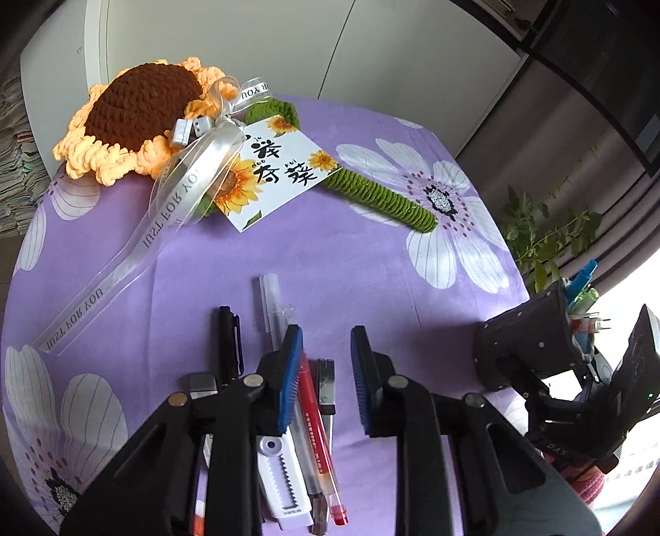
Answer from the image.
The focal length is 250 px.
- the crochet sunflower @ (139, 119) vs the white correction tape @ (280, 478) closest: The white correction tape
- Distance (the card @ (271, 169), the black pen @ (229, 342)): 13.1 cm
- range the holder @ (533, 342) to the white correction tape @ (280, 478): 18.3 cm
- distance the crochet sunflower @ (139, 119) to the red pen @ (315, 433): 26.7 cm
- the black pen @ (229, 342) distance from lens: 13.5 cm
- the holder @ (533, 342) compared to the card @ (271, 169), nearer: The holder
